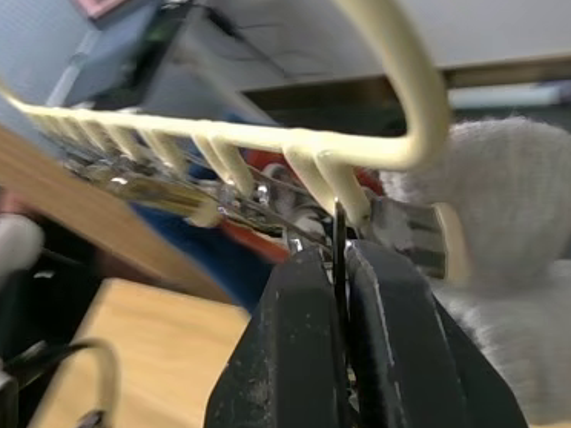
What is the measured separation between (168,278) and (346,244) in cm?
56.7

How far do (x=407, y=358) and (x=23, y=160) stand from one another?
21.35 inches

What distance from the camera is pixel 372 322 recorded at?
75mm

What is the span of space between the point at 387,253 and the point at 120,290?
0.645 meters

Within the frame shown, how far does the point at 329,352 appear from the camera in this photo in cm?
6.8

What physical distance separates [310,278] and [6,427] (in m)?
0.254

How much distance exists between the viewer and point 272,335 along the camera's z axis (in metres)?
0.071

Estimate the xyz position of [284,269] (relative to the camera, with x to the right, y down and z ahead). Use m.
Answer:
(0.000, 0.008, 0.084)

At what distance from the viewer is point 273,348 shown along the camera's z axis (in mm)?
68

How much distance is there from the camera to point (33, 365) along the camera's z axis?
0.984ft

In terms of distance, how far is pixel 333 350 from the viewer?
68 millimetres

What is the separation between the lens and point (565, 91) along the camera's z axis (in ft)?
3.949

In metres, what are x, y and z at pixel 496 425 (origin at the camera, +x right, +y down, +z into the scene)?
(0.022, 0.022, 0.063)

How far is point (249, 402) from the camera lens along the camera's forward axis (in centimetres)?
6.5

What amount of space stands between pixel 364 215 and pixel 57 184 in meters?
0.513

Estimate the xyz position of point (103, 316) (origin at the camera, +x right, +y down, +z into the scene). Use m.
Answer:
(-0.209, 0.118, 0.690)

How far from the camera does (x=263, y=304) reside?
80 millimetres
